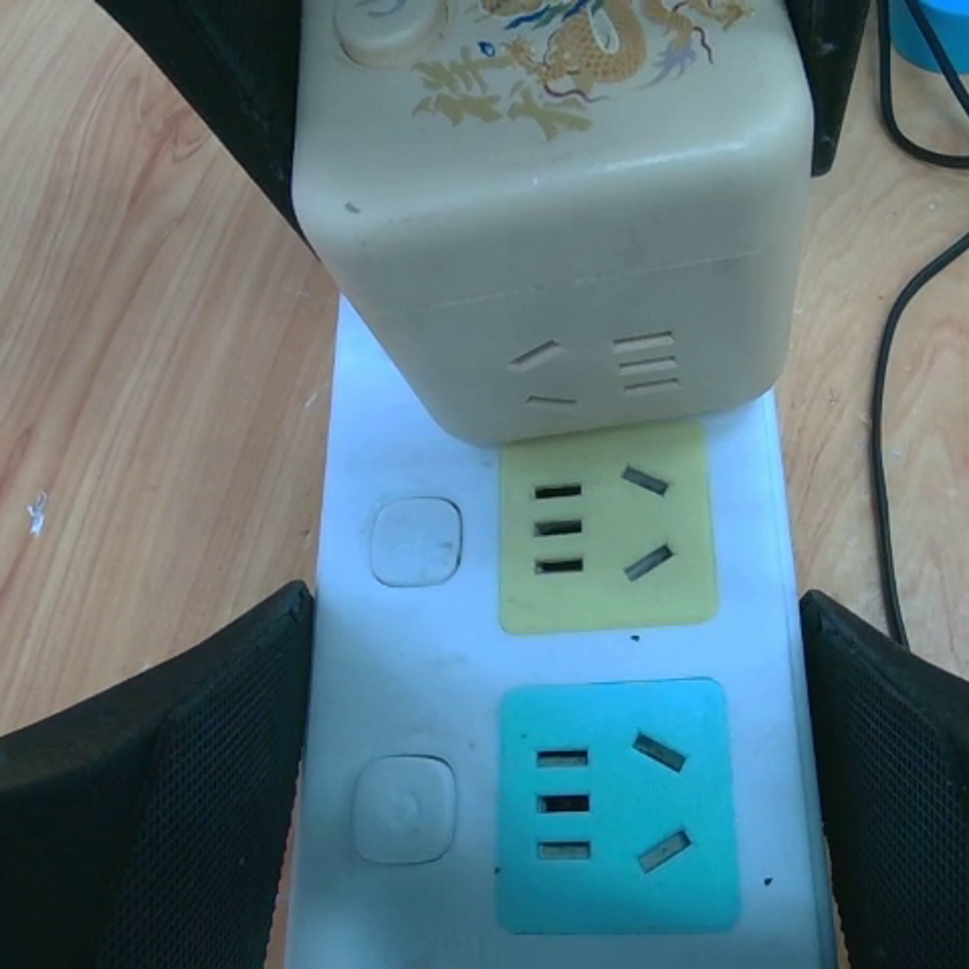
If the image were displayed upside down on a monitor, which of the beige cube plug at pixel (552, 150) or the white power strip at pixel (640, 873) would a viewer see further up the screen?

The white power strip.

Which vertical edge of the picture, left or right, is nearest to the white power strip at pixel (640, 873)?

Right.

